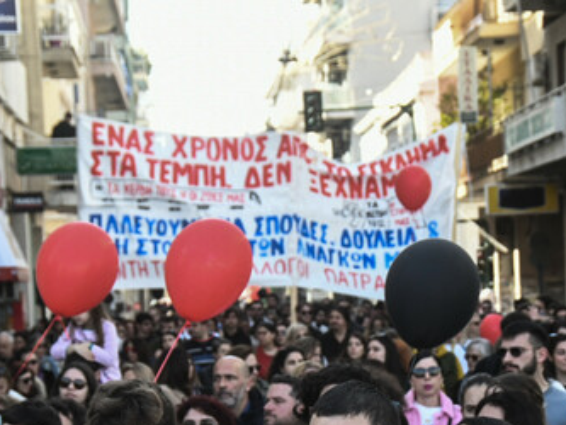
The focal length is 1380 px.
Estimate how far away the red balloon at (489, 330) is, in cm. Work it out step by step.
Endpoints: (491, 313), (491, 344)
Actual span ≈ 35.4 cm
Apparent span = 344 - 313 = 31 px
Depth = focal length · actual span / apparent span = 1380 · 35.4 / 31 = 1575.9 cm
